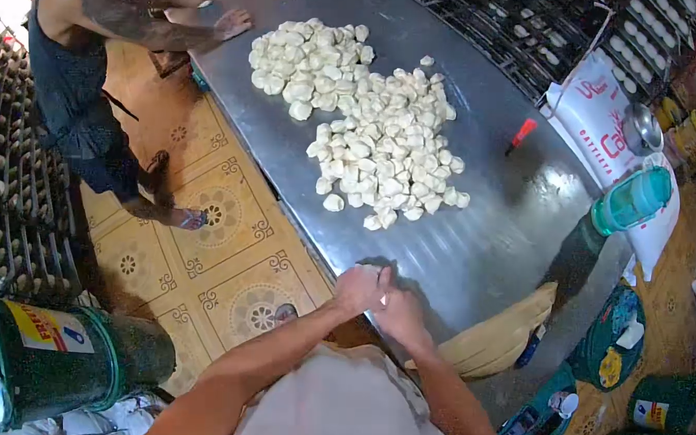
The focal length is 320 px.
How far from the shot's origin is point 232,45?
0.874 meters

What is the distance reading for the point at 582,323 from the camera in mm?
697

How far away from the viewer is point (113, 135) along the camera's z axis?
41.22 inches

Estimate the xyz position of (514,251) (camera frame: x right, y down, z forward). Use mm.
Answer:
(413, 91, 710)

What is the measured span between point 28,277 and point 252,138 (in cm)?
116.6

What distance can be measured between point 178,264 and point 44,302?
0.747m

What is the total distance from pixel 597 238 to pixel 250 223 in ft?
4.755

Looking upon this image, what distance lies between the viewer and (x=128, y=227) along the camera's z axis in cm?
150.2

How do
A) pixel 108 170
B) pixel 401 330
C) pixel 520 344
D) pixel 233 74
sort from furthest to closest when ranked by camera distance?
1. pixel 108 170
2. pixel 233 74
3. pixel 520 344
4. pixel 401 330

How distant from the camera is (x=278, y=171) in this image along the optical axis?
76.8 cm

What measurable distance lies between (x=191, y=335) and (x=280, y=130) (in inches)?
46.36

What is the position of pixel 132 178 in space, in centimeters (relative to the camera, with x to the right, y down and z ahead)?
(-92.9, -15.1, 114.7)

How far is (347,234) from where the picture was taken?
71.1cm

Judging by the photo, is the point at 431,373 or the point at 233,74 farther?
the point at 233,74

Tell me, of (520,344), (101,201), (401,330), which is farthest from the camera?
(101,201)

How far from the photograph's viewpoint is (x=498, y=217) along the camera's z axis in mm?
729

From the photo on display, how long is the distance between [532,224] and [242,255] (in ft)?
4.139

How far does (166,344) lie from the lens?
1.248 metres

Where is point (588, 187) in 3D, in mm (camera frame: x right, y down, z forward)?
(736, -70, 763)

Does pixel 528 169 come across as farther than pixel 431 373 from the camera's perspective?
Yes

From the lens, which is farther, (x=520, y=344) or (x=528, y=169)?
(x=528, y=169)

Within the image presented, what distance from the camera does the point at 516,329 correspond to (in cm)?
63.5

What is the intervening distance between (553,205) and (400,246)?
1.489 feet
